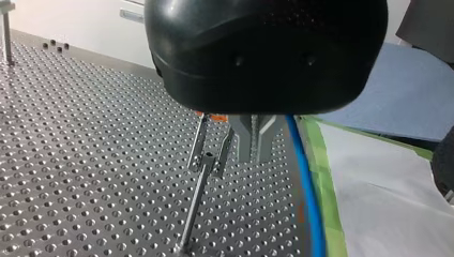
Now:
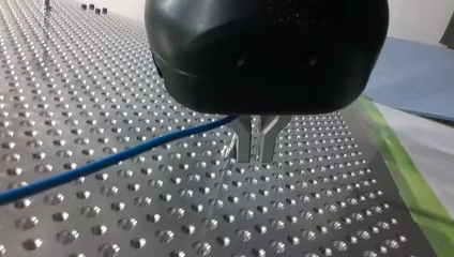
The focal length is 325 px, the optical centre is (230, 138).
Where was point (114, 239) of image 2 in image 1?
out of view
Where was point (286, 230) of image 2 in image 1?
out of view
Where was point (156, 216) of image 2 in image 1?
out of view
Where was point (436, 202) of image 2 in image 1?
out of view
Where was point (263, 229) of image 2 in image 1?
out of view
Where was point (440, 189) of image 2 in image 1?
[355, 242]
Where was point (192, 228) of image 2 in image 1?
out of view
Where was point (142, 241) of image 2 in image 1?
out of view
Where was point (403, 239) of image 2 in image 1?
out of view
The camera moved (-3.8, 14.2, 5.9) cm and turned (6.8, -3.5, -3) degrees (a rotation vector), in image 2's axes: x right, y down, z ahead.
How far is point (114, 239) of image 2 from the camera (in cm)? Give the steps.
Same point in image 1: out of view, so can't triangulate
Depth by eye ≈ 15.6 cm
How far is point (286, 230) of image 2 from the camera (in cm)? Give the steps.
Same point in image 1: out of view, so can't triangulate
Depth by eye ≈ 19.9 cm
